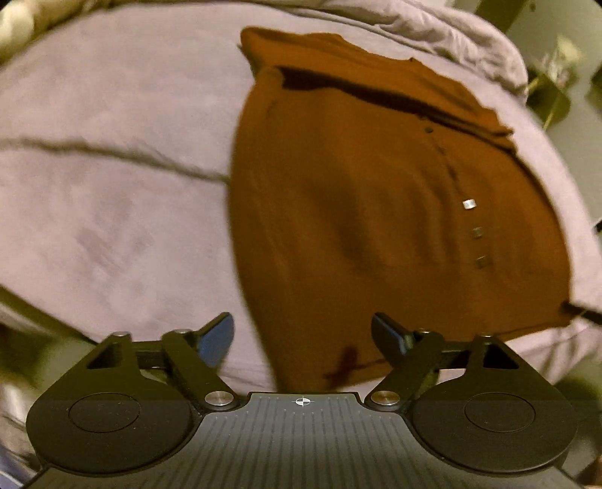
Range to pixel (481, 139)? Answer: Approx. 33.9 cm.
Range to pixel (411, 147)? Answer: Approx. 26.2 cm.
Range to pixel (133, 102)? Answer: Approx. 22.2 cm.
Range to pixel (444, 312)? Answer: Approx. 20.2 cm.
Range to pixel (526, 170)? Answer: Approx. 33.7 cm.
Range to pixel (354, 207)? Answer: Approx. 20.9 cm.
